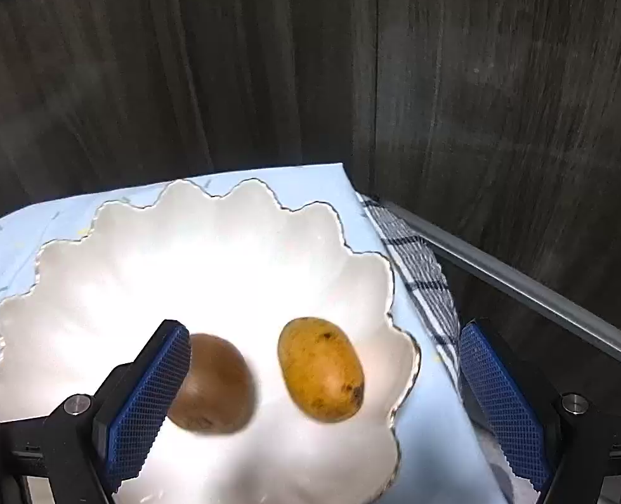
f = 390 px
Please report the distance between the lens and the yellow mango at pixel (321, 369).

approximately 21.0 cm

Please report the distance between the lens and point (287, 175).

approximately 40.7 cm

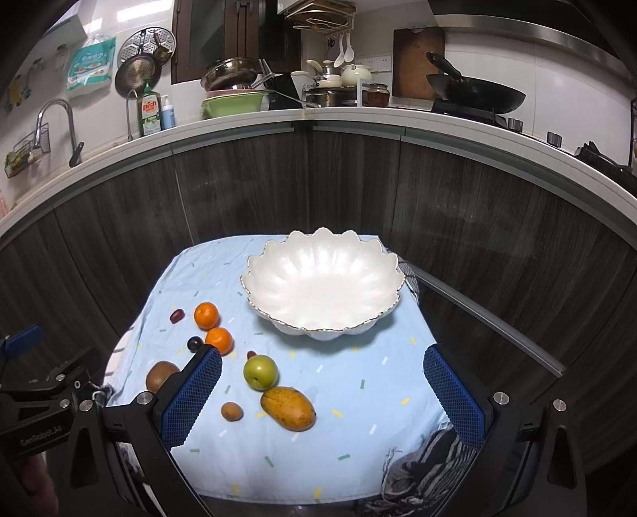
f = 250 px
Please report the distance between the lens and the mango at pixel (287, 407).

approximately 26.1 cm

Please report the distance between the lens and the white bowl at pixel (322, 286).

approximately 48.6 cm

